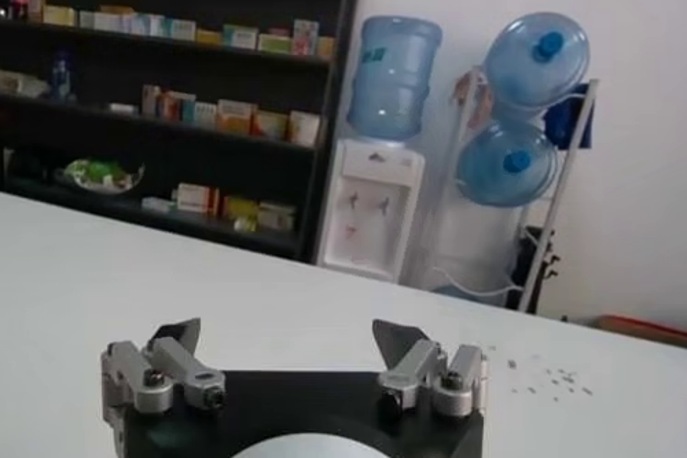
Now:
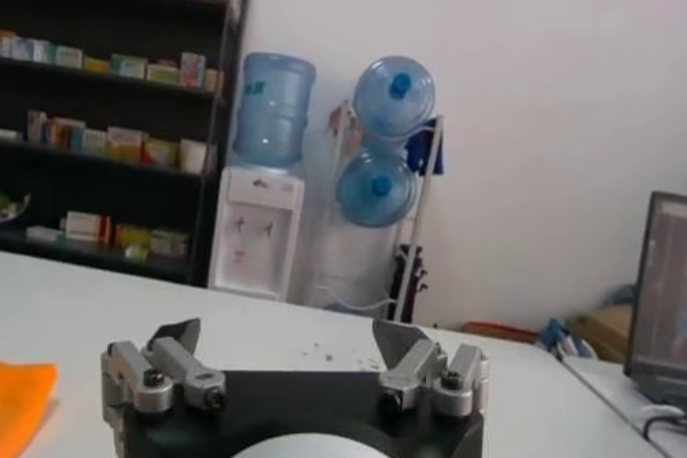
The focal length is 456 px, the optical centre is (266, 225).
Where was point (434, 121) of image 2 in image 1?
[586, 87]
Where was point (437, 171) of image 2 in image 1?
[584, 144]
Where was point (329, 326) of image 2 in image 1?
[492, 323]
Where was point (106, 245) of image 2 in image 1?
[214, 217]
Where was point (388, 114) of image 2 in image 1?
[528, 81]
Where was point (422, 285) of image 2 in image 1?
[551, 272]
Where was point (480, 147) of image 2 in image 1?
[636, 117]
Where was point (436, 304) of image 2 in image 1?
[567, 294]
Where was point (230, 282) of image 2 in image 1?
[339, 259]
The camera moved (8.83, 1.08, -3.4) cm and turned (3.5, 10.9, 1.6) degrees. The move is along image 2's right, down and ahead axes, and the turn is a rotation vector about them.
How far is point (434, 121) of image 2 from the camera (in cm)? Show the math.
In image 1: (586, 87)
Lens distortion: small
Without the rotation = (586, 87) rotated by (-3.5, -10.9, -1.6) degrees = (464, 123)
Shift in x = 464 - 434 = 30 px
Pixels from centre = 464 - 266 = 198 px
Depth = (focal length · move right - pixels from centre · move ahead) / shift = (456 · 8.83 - 198 · (-3.4)) / 30 = (4026.48 - (-673.2)) / 30 = 4699.68 / 30 = 156.7 cm
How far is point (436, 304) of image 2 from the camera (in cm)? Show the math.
In image 1: (567, 294)
Lens distortion: small
Without the rotation = (567, 294) rotated by (-3.5, -10.9, -1.6) degrees = (459, 308)
Shift in x = 459 - 436 = 23 px
Pixels from centre = 459 - 266 = 193 px
Depth = (focal length · move right - pixels from centre · move ahead) / shift = (456 · 8.83 - 193 · (-3.4)) / 23 = (4026.48 - (-656.2)) / 23 = 4682.68 / 23 = 203.6 cm
